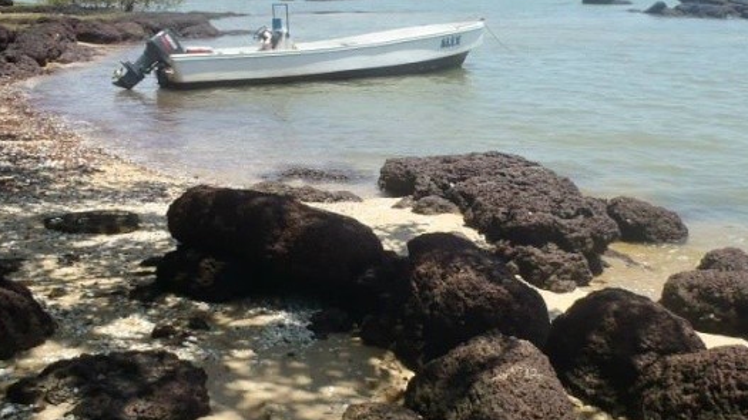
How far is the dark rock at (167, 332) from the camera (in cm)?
534.0
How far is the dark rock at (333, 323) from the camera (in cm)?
574.6
